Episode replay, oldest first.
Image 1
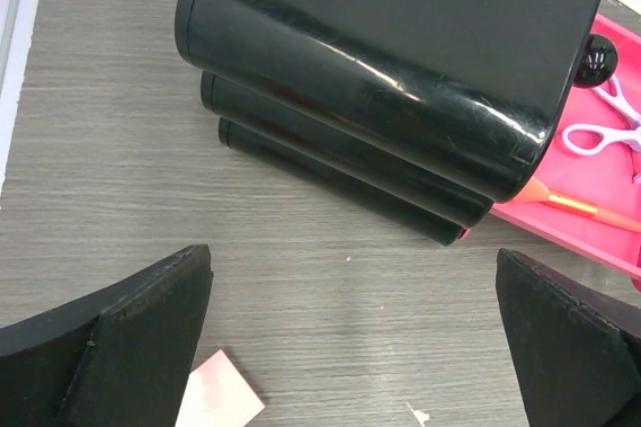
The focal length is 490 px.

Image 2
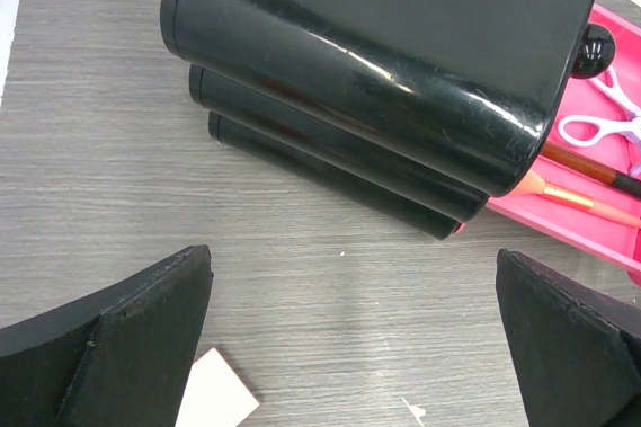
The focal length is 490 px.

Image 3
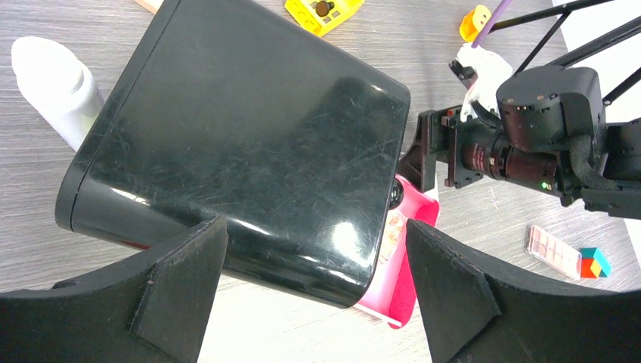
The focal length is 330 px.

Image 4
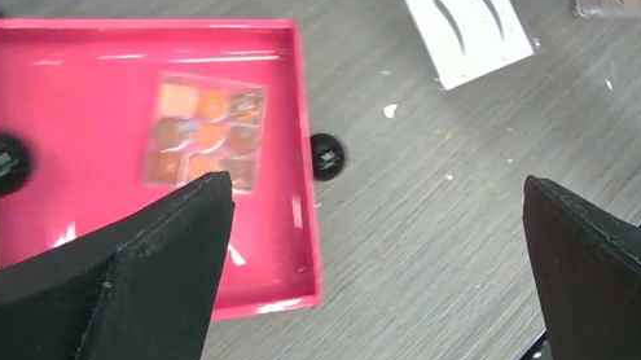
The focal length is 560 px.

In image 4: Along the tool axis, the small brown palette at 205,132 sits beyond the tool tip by 13.2 centimeters.
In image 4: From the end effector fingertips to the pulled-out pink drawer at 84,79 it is 25.7 centimeters.
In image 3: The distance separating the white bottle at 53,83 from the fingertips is 20.3 centimeters.
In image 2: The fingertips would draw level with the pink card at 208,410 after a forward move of 1.9 centimeters.
